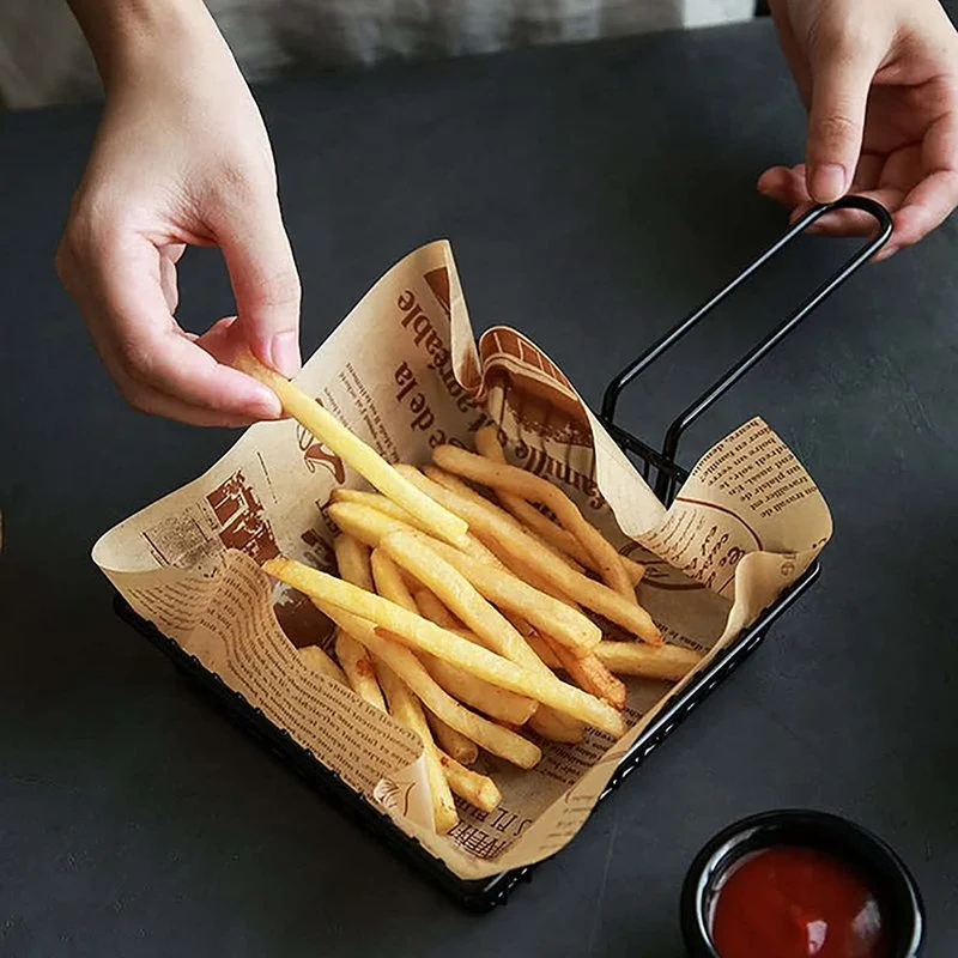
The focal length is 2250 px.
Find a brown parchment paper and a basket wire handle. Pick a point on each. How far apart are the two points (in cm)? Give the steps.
Brown parchment paper: at (411, 416), depth ≈ 76.8 cm
Basket wire handle: at (765, 343), depth ≈ 71.2 cm
Difference in the image plane ≈ 11.6 cm
Depth difference = 76.8 − 71.2 = 5.6 cm
Straight-line distance = √(difference in the image plane² + depth difference²) = √(11.6² + 5.6²) = 12.9 cm
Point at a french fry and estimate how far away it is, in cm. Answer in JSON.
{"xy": [446, 647], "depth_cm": 66.6}
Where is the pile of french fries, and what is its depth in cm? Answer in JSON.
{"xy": [473, 605], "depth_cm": 68.2}
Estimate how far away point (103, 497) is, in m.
0.801
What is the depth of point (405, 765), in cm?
62.5
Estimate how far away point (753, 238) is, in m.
0.881
